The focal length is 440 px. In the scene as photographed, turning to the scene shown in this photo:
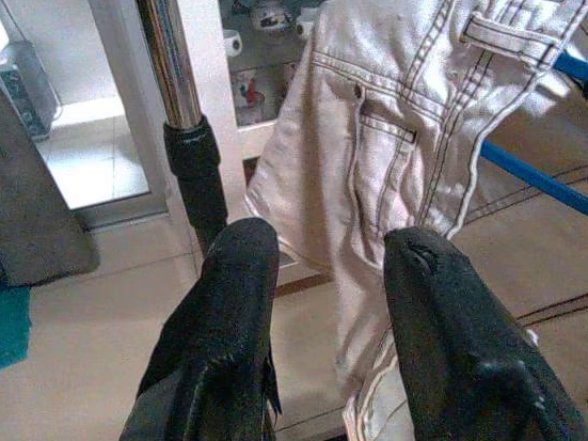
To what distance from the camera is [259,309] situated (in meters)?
0.073

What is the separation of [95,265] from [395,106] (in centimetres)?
103.5

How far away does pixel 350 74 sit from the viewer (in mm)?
259

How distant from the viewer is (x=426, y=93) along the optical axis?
22.6cm

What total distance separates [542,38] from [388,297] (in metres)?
0.151

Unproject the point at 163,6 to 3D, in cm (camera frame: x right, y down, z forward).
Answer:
(-6.6, -10.8, 21.7)

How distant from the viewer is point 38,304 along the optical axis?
1011mm

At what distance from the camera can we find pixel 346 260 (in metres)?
0.308

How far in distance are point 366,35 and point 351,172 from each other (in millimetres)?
82

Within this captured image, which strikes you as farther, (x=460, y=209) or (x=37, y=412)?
(x=37, y=412)

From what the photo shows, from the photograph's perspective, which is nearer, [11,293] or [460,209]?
[460,209]

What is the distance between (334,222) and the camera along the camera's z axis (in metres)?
0.304

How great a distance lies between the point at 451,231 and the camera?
0.230m

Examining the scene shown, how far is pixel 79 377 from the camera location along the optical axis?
88.4 cm

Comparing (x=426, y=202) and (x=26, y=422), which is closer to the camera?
(x=426, y=202)

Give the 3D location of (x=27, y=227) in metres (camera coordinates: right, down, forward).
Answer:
(-0.575, 0.016, 0.934)

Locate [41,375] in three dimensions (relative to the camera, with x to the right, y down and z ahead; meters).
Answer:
(-0.516, 0.316, 0.890)

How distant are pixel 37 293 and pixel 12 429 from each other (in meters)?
0.316

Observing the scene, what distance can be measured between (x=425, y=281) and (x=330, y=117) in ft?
0.725

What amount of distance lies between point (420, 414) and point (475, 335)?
19 mm

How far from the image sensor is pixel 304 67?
0.961 feet

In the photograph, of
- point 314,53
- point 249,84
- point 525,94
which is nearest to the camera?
point 525,94

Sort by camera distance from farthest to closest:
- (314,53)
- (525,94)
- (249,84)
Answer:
(249,84) → (314,53) → (525,94)
